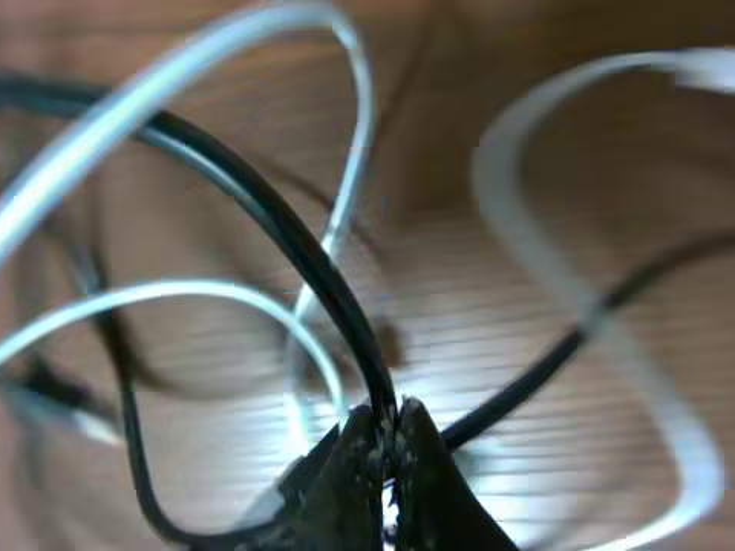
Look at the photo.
[request] Find the distance between pixel (721,426) and the camera.
[reply] 0.150m.
[request] How far is pixel (532,250) from where the picture was taken?
[reply] 0.152m.
[request] Work out how far pixel (613,100) is from the camera's viewpoint.
[reply] 0.144m.
[request] I'd like the distance from the camera to pixel (530,97).
[reply] 0.147m.
[request] How far is pixel (380,170) from where the picture was taken?
[reply] 0.156m.
[request] Guess how far pixel (179,65) is from the lens.
[reply] 0.161m.
